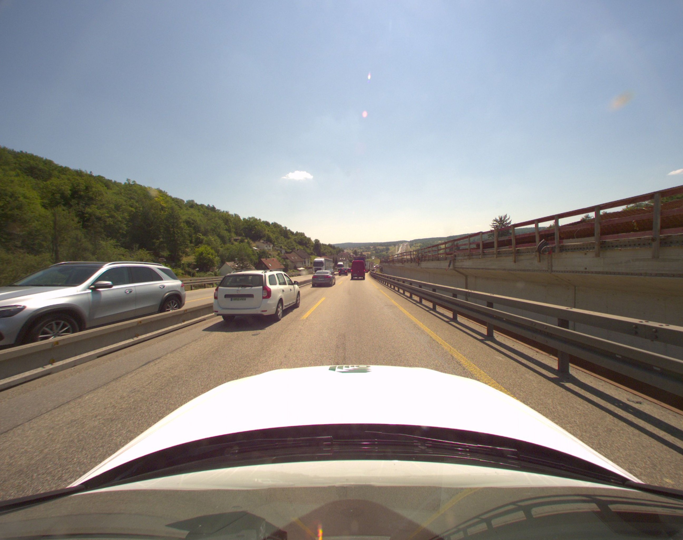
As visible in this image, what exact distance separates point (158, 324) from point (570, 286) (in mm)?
15479

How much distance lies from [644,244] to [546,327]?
746 centimetres

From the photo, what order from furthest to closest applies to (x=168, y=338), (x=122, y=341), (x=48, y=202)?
(x=48, y=202) > (x=168, y=338) > (x=122, y=341)

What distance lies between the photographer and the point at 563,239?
11897mm

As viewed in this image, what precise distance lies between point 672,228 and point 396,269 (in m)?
49.5

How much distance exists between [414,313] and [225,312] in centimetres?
593

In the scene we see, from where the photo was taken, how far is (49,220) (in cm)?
4879

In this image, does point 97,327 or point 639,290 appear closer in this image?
point 97,327

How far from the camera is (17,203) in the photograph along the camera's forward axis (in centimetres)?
4162

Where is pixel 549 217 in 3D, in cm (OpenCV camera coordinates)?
(866, -215, 1090)

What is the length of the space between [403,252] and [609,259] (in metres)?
31.8

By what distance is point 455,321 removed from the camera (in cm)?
749

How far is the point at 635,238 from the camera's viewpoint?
7.88 metres

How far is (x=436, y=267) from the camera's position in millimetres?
25617

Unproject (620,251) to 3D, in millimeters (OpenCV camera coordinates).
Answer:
(8921, -529, 8314)

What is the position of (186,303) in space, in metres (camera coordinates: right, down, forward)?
(-5.28, 1.15, 8.44)

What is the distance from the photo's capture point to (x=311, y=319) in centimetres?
789

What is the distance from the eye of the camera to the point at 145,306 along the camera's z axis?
6.78m

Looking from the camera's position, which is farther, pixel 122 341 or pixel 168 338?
pixel 168 338

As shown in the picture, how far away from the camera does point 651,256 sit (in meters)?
7.27

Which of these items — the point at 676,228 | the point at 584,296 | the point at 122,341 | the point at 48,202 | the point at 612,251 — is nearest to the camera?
the point at 122,341

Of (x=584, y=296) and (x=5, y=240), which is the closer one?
(x=584, y=296)

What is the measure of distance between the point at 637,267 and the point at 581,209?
8.67 feet
